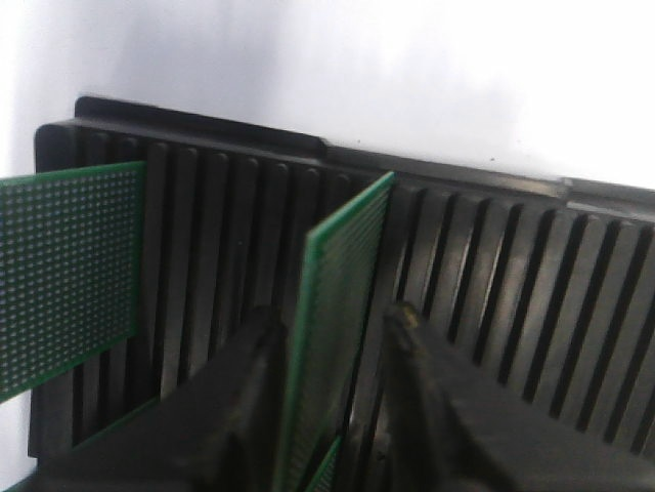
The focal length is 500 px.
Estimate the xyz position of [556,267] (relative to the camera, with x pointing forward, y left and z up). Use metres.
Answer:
(0.149, -0.067, -0.013)

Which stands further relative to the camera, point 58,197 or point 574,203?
point 574,203

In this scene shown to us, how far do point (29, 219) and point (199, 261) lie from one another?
0.167ft

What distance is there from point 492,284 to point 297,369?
0.08 m

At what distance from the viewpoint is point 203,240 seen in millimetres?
159

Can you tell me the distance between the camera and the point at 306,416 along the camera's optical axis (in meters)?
0.12

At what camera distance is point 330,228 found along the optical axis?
0.10 metres

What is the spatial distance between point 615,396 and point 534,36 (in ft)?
0.39

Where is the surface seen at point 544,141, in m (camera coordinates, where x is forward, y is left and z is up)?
(0.178, -0.076, 0.029)

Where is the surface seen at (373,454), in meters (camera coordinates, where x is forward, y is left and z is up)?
(0.172, -0.015, -0.078)

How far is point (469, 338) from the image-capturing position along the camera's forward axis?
15.7 centimetres

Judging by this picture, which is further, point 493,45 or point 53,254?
point 493,45

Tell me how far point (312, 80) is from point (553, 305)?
11.0 centimetres

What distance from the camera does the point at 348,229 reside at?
0.363 ft

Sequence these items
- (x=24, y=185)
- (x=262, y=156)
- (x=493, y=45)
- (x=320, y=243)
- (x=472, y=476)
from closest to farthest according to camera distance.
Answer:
1. (x=472, y=476)
2. (x=320, y=243)
3. (x=24, y=185)
4. (x=262, y=156)
5. (x=493, y=45)

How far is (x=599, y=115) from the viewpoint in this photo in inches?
6.88

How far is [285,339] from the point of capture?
4.20 inches

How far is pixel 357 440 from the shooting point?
17.1 centimetres

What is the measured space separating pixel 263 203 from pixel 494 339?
0.273 feet

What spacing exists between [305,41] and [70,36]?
0.09m

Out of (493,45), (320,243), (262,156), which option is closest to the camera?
(320,243)

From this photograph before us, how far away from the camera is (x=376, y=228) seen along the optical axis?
144 mm
